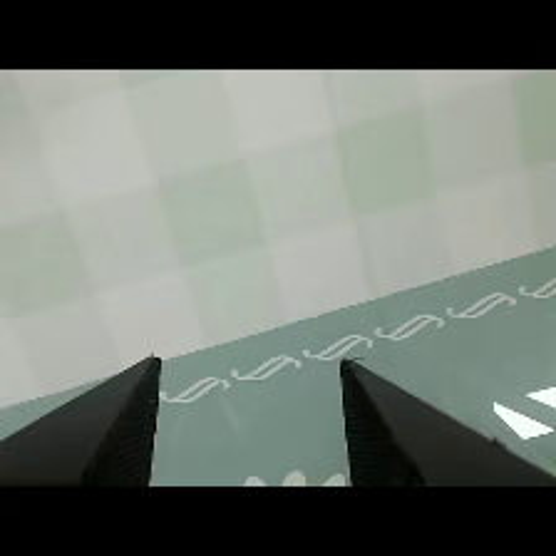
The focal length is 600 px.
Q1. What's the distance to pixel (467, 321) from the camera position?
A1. 27.4 cm

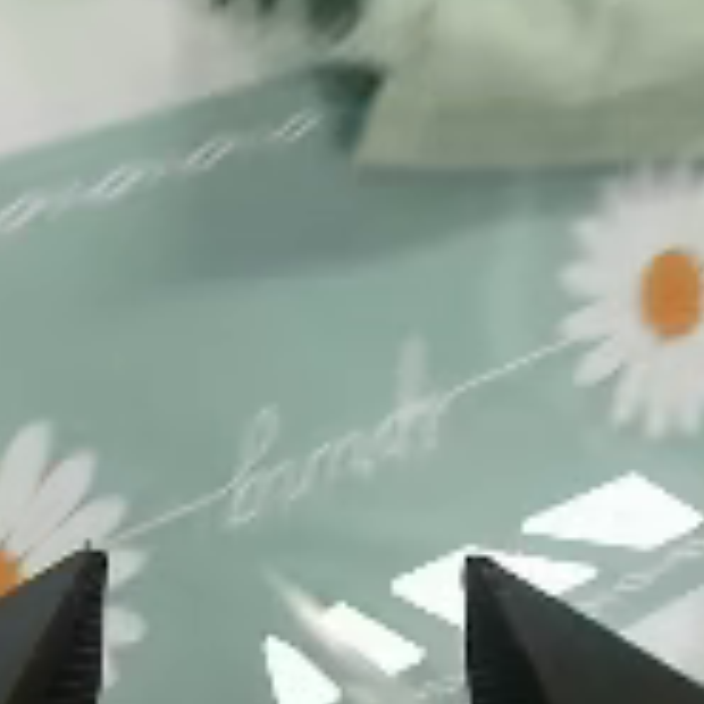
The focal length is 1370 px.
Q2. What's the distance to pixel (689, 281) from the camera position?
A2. 56.7 cm

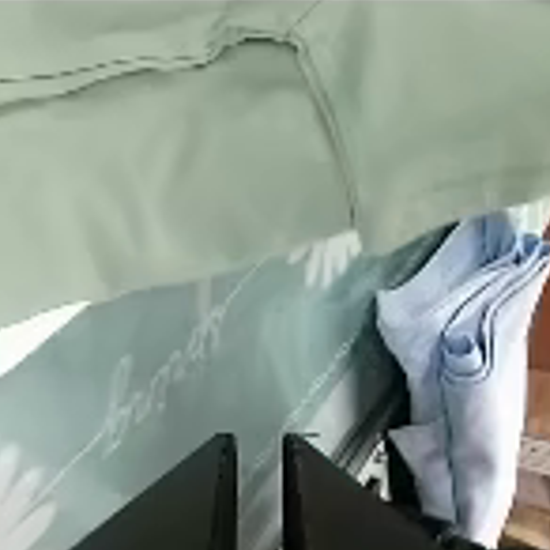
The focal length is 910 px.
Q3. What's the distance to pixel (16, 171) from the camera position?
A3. 32.9 cm

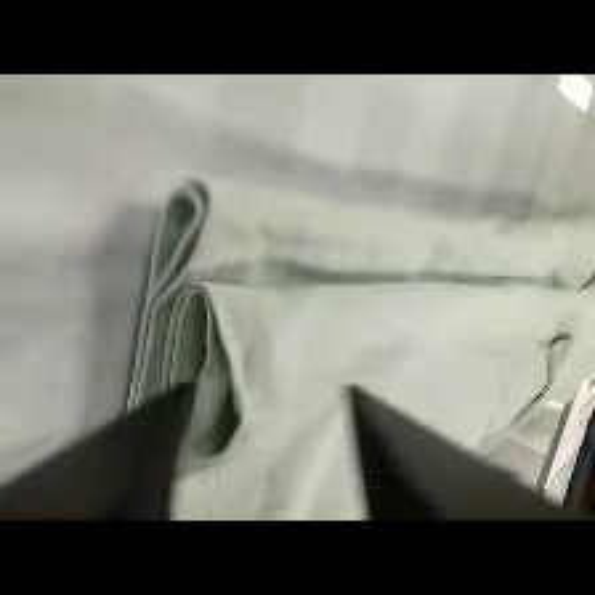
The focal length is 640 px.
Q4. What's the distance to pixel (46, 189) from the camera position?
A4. 14.2 cm

